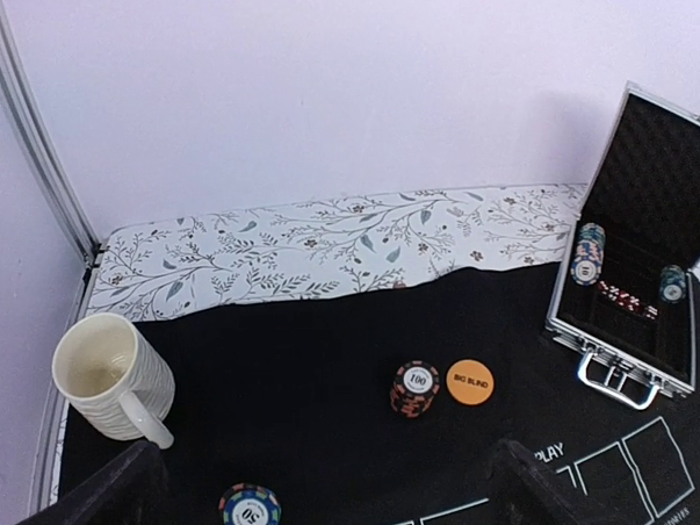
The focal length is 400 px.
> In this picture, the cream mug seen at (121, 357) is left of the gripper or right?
Left.
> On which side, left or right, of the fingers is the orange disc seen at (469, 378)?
Right.
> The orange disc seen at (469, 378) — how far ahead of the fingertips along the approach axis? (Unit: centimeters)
22.0 centimetres.
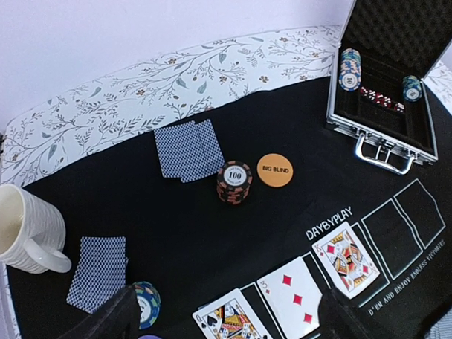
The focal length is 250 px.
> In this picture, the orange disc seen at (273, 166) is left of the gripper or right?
Right.
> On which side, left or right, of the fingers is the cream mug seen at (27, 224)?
Left.
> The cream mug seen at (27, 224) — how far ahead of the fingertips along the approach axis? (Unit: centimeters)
10.5 centimetres.
